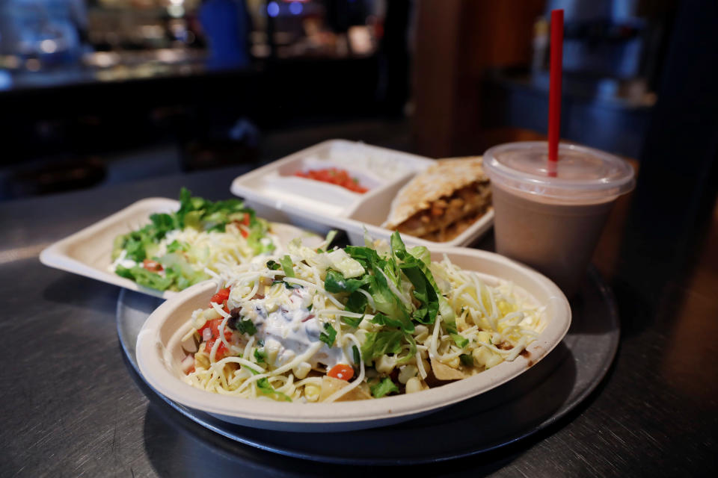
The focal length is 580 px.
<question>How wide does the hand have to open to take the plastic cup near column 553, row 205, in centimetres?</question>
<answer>Roughly 9.8 cm.</answer>
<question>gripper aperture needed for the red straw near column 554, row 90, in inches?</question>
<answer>Roughly 0.3 in.</answer>
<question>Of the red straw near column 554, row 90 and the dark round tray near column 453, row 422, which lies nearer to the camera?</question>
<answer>The dark round tray.</answer>
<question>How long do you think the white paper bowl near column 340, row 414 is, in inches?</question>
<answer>Roughly 7.8 in.</answer>
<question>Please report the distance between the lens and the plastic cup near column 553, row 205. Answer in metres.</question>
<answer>Roughly 0.354 m.</answer>
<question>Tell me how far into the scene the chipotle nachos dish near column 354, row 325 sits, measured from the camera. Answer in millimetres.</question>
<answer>Roughly 295 mm.</answer>
